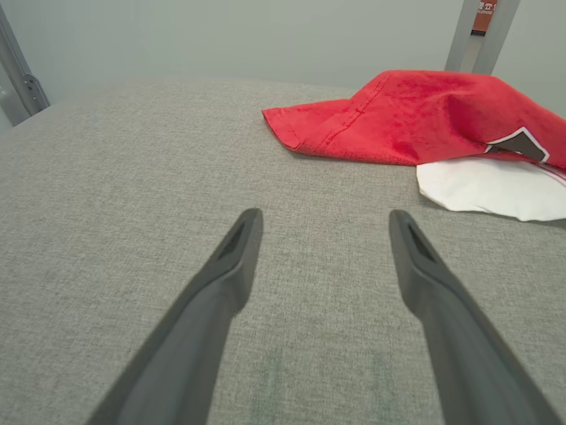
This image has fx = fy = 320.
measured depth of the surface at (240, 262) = 8.3 cm.
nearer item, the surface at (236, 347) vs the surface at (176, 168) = The surface at (236, 347).
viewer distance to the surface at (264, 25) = 62.5 cm.
